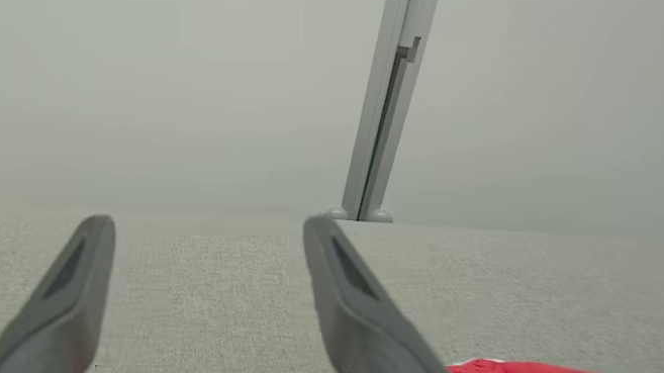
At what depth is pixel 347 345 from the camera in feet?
0.27

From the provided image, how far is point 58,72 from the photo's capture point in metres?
0.64

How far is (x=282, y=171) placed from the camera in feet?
2.52

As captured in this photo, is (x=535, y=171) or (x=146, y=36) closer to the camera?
(x=146, y=36)

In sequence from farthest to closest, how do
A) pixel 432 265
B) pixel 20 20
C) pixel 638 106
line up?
pixel 638 106 → pixel 20 20 → pixel 432 265

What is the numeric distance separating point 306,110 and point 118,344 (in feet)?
1.69

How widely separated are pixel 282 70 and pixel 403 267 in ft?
1.28

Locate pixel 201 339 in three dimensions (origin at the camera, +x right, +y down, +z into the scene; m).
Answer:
(-0.077, 0.092, 0.287)

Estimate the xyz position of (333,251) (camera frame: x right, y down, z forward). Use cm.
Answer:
(0.0, 1.2, 9.5)

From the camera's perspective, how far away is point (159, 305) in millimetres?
307

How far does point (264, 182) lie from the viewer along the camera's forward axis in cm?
76.9

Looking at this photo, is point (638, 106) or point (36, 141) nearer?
point (36, 141)

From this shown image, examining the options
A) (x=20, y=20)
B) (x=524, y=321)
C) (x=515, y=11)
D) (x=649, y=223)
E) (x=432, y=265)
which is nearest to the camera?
(x=524, y=321)

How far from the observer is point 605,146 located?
861mm

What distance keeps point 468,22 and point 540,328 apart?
0.49 meters

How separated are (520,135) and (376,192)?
0.23 meters

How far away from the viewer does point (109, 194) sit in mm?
726

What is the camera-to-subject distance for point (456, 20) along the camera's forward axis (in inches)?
28.68

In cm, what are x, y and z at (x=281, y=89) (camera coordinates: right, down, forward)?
(-7.3, -14.1, 71.4)

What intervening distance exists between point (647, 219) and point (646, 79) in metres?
0.25

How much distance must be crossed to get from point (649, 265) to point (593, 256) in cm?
4.9

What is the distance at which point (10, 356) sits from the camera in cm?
6.2

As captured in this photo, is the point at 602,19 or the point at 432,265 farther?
the point at 602,19
